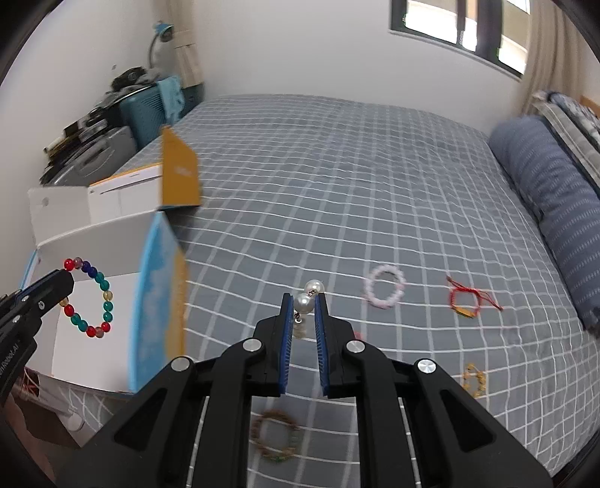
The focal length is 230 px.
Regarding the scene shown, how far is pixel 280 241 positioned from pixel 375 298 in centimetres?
18.6

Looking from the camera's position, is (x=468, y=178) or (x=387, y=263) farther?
(x=468, y=178)

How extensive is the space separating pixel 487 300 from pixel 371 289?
0.219m

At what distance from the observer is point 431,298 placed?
0.310 metres

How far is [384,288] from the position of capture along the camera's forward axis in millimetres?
328

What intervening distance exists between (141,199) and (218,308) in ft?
1.199

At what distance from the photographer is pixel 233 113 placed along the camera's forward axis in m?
0.878

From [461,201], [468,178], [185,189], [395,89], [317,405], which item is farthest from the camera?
[395,89]

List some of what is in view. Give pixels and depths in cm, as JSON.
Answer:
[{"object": "bed", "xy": [337, 187], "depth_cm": 52.3}, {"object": "pearl earring", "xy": [306, 302], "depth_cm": 12.3}]

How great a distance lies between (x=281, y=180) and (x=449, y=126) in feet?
2.736

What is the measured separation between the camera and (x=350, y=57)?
781 mm

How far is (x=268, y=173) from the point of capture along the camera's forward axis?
56.8 centimetres

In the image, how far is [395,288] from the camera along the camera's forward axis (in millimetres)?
323

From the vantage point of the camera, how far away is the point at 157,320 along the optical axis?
205 mm

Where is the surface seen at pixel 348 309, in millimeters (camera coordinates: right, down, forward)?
(58, 89, 302)

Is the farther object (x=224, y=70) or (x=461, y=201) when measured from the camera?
(x=224, y=70)

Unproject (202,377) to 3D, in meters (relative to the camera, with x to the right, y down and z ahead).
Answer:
(-0.034, 0.044, 0.061)

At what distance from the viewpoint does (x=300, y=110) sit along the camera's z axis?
2.805ft
